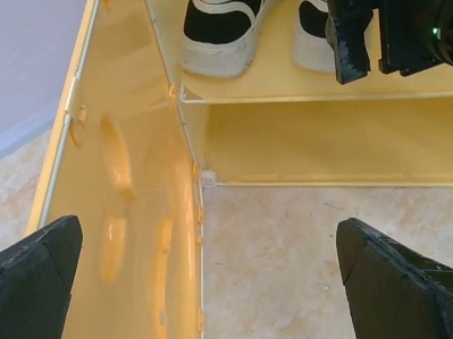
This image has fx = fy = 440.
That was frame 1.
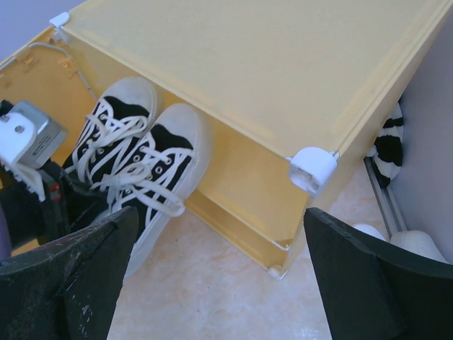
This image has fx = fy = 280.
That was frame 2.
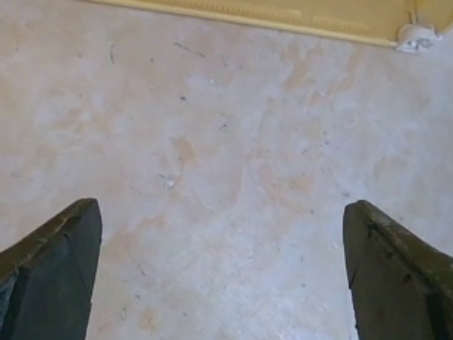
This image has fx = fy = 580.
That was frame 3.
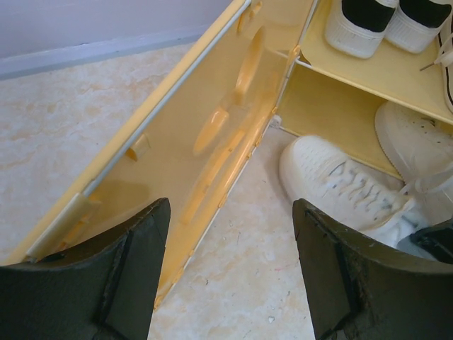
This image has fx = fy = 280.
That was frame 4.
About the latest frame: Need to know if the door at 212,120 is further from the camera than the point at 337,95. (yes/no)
no
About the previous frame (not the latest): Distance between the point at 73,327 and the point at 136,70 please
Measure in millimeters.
293 millimeters
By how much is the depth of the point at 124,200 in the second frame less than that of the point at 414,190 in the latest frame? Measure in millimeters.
95 millimeters
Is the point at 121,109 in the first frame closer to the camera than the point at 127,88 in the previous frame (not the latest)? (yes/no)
yes
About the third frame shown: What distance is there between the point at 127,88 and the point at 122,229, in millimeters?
96 millimeters
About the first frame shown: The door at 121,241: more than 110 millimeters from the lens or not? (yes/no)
yes
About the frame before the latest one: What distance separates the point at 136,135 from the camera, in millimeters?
385 millimeters
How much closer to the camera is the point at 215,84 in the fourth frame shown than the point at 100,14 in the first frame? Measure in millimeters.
78 millimeters
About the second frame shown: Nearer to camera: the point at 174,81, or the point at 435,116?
the point at 174,81
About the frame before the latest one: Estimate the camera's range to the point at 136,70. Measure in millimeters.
399 millimeters
